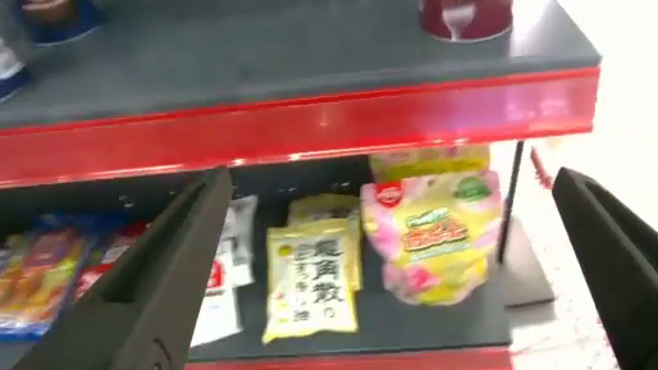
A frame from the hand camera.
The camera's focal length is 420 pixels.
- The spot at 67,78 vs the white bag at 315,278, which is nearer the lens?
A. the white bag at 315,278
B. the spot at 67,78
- B.
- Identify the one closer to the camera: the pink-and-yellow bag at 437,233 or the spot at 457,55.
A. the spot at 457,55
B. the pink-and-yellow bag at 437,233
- A.
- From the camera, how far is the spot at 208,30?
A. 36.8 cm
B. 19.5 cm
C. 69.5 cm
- A.
